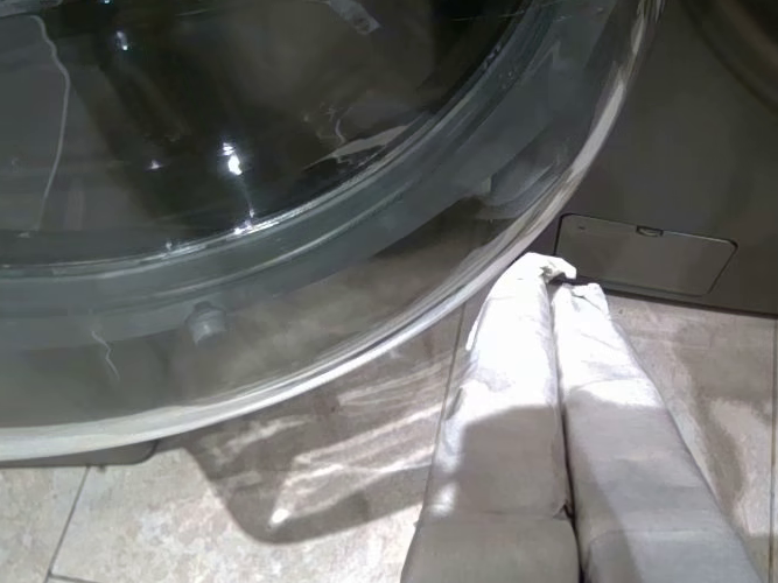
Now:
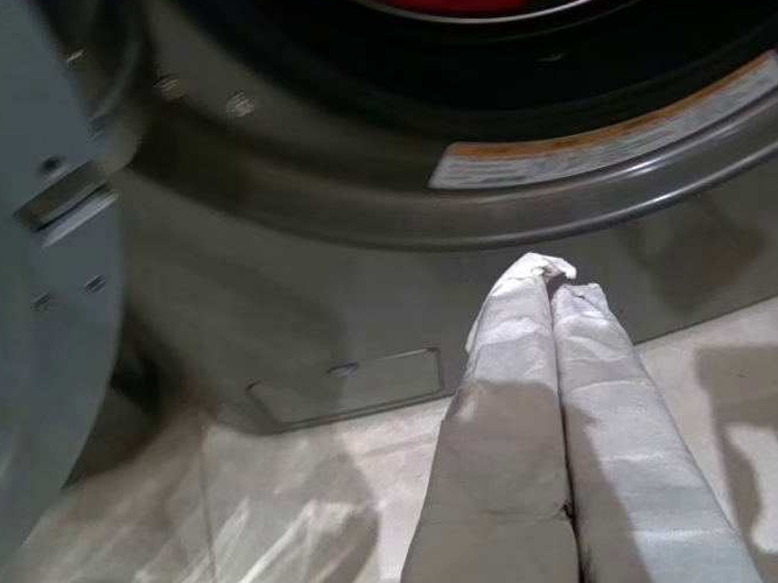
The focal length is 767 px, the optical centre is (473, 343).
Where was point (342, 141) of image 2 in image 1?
out of view
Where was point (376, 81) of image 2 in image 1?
out of view
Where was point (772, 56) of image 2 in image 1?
out of view
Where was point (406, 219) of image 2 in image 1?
out of view
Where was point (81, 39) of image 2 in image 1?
out of view
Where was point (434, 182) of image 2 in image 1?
out of view
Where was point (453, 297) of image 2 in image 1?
out of view
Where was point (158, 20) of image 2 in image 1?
out of view
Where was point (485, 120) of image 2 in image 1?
out of view
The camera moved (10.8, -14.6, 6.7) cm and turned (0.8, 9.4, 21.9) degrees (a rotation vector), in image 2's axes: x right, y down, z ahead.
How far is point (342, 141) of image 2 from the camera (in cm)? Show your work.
Match in image 1: out of view, so can't triangulate
Depth by eye ≈ 44.6 cm
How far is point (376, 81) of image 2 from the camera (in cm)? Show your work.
Match in image 1: out of view, so can't triangulate
Depth by eye ≈ 42.1 cm
